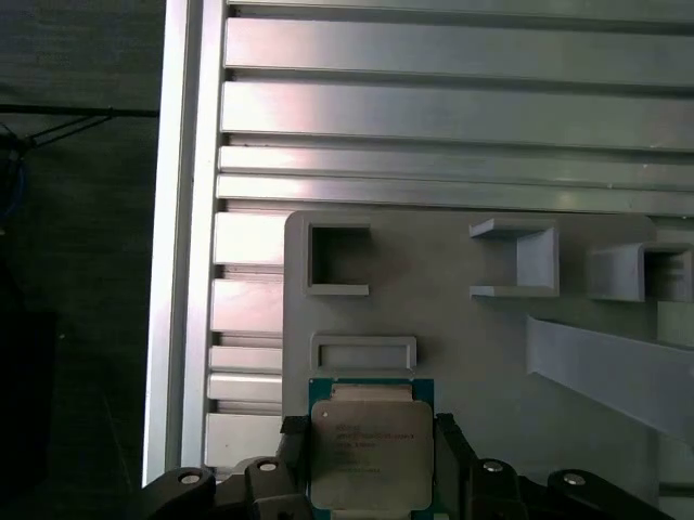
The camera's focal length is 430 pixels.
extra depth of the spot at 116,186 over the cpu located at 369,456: 97 cm
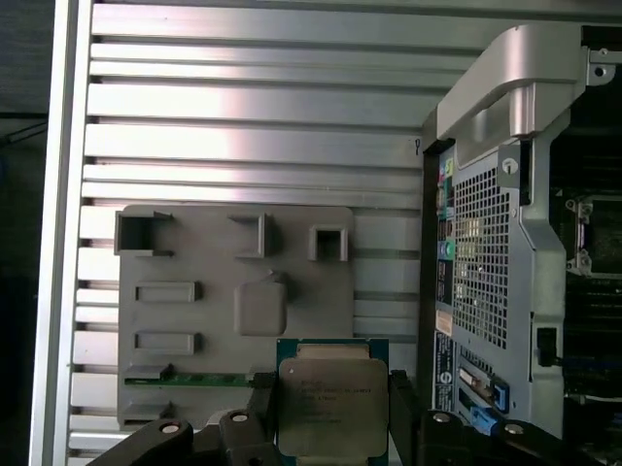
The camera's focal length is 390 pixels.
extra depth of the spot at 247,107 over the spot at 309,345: 21 cm
